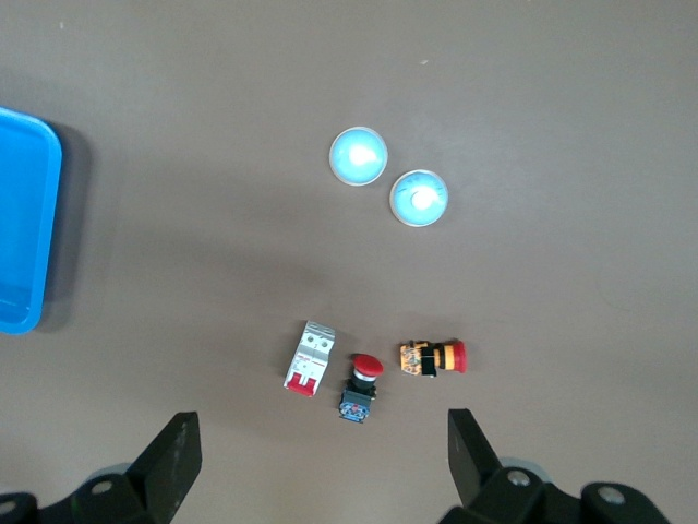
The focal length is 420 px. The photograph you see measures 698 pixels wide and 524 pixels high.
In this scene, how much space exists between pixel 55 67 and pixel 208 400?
43.6 cm

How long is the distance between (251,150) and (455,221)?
25.0cm

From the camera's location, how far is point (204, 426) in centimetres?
56.0

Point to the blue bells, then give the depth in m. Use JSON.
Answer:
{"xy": [358, 156], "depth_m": 0.442}

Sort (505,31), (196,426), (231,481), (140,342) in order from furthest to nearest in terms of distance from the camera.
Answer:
(231,481)
(140,342)
(505,31)
(196,426)

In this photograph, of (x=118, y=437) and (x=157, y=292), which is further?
(x=118, y=437)

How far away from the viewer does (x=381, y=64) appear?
1.517ft

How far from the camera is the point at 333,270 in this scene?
51.0cm

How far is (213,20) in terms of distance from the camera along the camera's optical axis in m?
0.459

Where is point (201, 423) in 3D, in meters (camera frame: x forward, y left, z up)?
(0.559, 0.200, -0.212)

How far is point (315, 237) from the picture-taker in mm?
503

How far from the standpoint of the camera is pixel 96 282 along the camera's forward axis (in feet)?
1.726

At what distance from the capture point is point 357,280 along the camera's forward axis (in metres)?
0.511

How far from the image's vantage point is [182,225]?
507 millimetres

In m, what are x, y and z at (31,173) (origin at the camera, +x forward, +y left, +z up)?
(0.500, 0.383, 0.108)

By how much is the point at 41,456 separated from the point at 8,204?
0.349 m

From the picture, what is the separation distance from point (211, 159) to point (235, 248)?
0.350 ft

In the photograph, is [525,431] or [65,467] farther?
[65,467]
